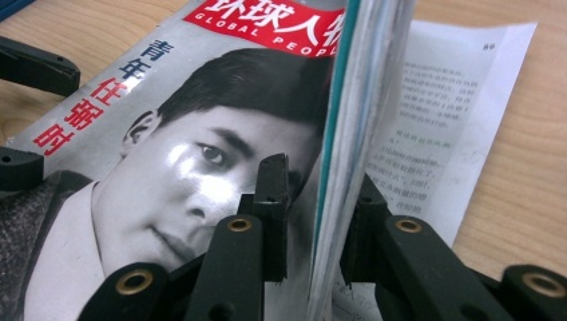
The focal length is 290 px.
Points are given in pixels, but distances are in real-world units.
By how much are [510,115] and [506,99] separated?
0.01 m

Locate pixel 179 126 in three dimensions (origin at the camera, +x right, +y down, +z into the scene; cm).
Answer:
(-5.3, -1.7, 14.8)

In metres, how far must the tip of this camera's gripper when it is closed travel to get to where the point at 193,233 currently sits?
0.05

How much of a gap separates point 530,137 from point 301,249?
114 mm

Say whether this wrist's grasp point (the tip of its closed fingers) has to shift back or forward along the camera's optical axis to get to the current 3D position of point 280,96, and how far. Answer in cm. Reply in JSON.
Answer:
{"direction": "forward", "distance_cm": 4.0}

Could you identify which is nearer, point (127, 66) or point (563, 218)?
point (563, 218)

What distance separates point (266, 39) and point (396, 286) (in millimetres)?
159

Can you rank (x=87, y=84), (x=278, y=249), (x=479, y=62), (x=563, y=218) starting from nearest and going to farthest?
(x=278, y=249) < (x=563, y=218) < (x=479, y=62) < (x=87, y=84)

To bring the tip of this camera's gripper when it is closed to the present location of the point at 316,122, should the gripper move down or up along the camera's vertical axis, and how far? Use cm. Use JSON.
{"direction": "up", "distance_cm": 2.5}

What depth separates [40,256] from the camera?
119 mm

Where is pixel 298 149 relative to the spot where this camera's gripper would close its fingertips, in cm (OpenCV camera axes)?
(-0.1, -1.2, 2.3)

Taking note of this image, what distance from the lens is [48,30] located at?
8.99 inches

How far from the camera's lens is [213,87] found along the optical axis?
0.530 ft

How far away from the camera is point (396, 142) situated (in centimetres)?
13.4

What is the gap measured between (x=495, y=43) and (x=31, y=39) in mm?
321

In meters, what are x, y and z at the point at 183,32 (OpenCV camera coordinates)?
(-0.067, -0.086, 0.196)

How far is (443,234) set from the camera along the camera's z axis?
11.0cm

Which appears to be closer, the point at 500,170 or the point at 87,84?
the point at 500,170

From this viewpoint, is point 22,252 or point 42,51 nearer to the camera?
point 22,252

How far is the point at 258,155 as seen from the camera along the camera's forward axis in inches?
5.33

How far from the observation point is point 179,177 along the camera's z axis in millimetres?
132

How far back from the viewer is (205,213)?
0.409 feet

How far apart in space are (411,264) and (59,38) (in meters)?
0.28

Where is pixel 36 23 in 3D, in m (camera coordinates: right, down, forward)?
(-0.202, -0.112, 0.237)

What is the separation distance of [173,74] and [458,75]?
0.16 metres

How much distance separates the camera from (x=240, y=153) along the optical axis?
0.14 metres

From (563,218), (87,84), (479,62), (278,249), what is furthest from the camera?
(87,84)
